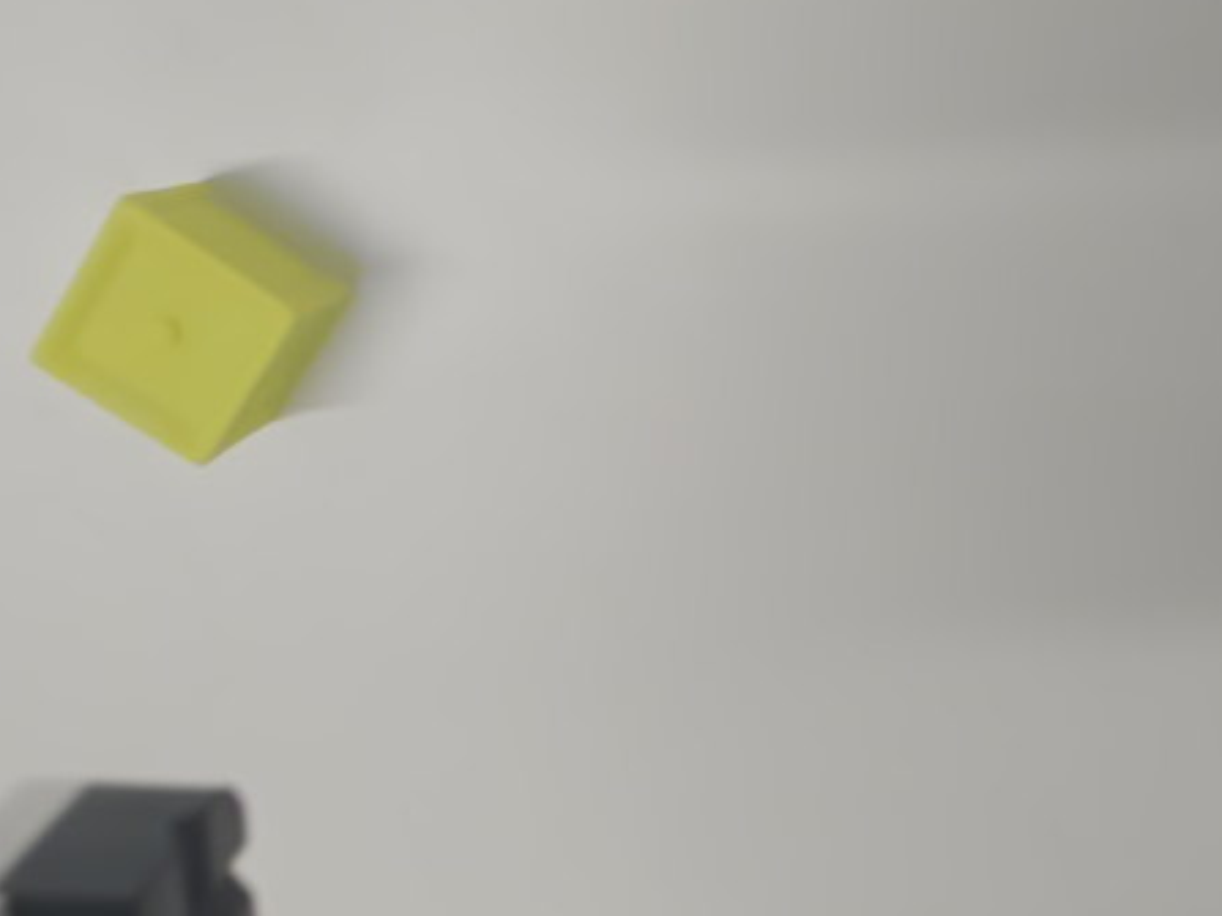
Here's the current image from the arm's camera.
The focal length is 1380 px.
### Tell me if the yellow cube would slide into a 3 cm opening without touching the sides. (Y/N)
N

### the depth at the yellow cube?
38.1 cm

